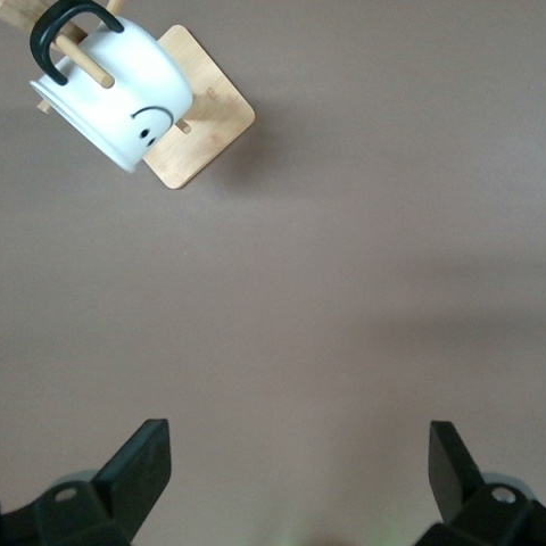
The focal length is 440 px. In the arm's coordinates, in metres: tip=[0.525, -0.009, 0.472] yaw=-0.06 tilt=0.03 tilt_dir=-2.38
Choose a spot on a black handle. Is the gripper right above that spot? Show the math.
Black handle: at (44, 34)
Where the gripper would land: (328, 283)
Error right in the picture ≈ -0.178 m
Error up in the picture ≈ 0.210 m
Picture right, in the arm's axes = (cos(yaw), sin(yaw)) = (cos(-0.06), sin(-0.06)) = (0.998, -0.060)
Picture up, in the arm's axes = (-sin(yaw), cos(yaw)) = (0.060, 0.998)
Move = error right * picture right + error up * picture up = -0.178 * (0.998, -0.060) + 0.210 * (0.060, 0.998) = (-0.165, 0.220) m
Goal = tip + move = (0.525, -0.009) + (-0.165, 0.220) = (0.360, 0.211) m
Length of the move = sqrt((-0.165)^2 + 0.220^2) = 0.275 m
Lined up (within 0.02 m)? 0.275 >= 0.02, so no
